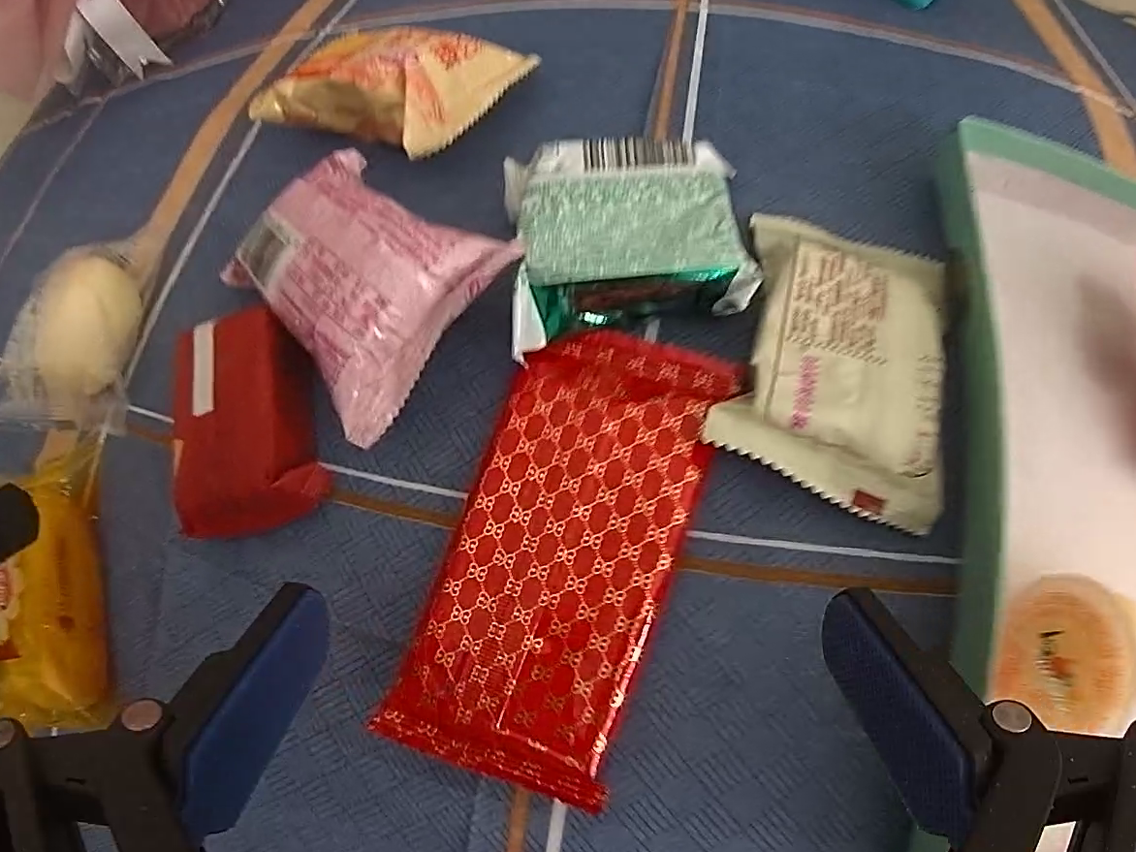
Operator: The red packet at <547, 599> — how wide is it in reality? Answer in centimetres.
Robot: 5.2 centimetres
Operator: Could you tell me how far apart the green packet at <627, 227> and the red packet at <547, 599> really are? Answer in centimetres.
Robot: 9.5 centimetres
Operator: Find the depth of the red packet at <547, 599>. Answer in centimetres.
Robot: 13.4 centimetres
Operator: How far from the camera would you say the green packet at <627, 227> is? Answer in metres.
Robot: 0.150 metres
